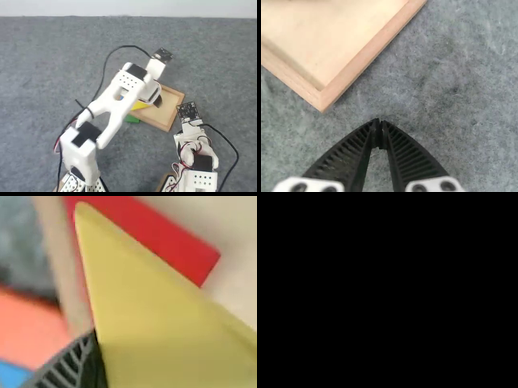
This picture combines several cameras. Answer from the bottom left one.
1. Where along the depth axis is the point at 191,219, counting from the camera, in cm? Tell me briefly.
The point at 191,219 lies at roughly 16.2 cm from the camera.
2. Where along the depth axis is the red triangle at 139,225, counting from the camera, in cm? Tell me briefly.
The red triangle at 139,225 lies at roughly 15.6 cm from the camera.
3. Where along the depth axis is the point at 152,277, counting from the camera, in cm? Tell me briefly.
The point at 152,277 lies at roughly 10.6 cm from the camera.
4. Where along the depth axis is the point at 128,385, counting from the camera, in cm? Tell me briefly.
The point at 128,385 lies at roughly 12.0 cm from the camera.
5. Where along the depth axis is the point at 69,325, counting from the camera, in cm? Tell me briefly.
The point at 69,325 lies at roughly 16.6 cm from the camera.
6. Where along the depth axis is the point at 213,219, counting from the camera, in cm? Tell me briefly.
The point at 213,219 lies at roughly 16.1 cm from the camera.
